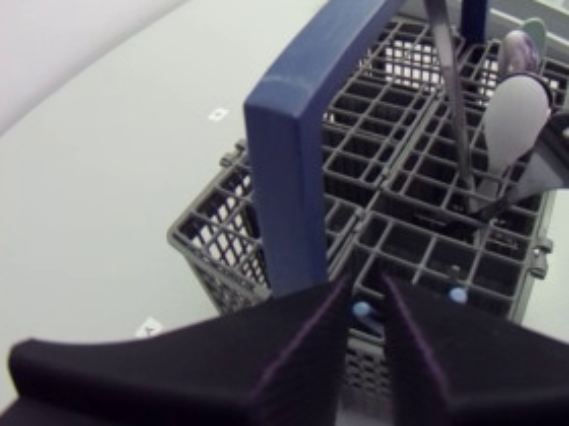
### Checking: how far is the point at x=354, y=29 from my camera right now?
Approximately 11.2cm.

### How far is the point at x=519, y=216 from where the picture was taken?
Approximately 18.0cm.

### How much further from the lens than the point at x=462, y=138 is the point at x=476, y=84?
Approximately 6.0cm.

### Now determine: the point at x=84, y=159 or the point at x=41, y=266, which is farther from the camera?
The point at x=84, y=159.

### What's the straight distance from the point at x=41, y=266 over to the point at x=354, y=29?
Approximately 35.2cm.

